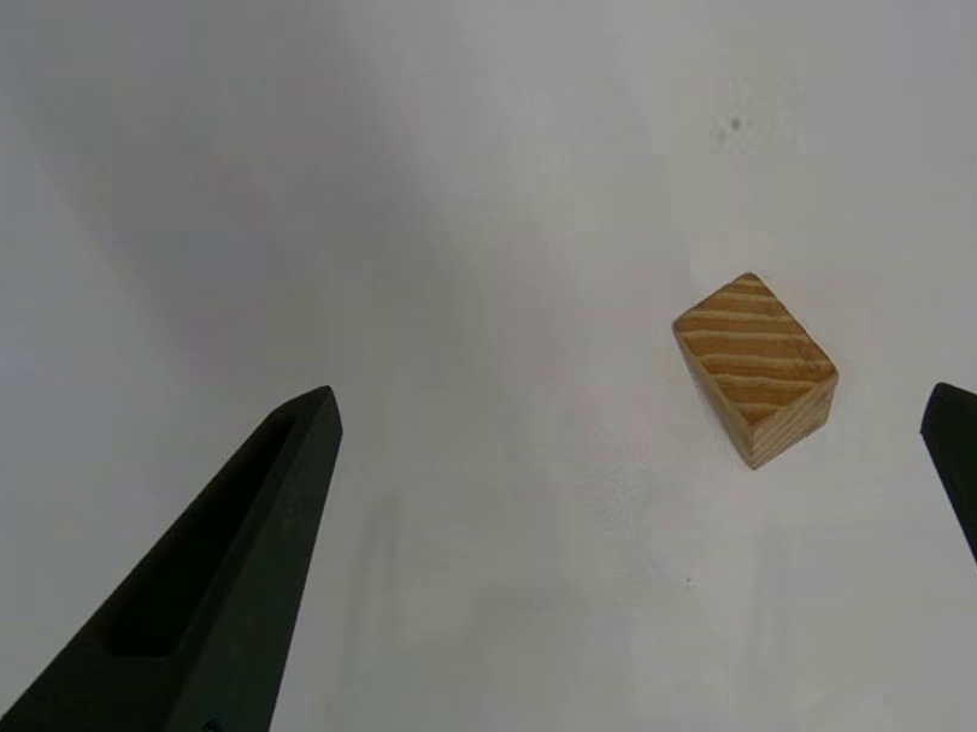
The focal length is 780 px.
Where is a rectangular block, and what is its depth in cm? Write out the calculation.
Pixel: (764, 371)
Endpoints: (710, 295), (804, 435)
Span in pixels = √((804 − 710)² + (435 − 295)²) = 169 px
Real span ≈ 4.4 cm
Distance from the camera = focal length × real span ÷ span in pixels = 780 × 4.4 ÷ 169 = 20.3 cm
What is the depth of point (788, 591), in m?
0.23
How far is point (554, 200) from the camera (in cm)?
18.3
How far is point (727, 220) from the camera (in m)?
0.20
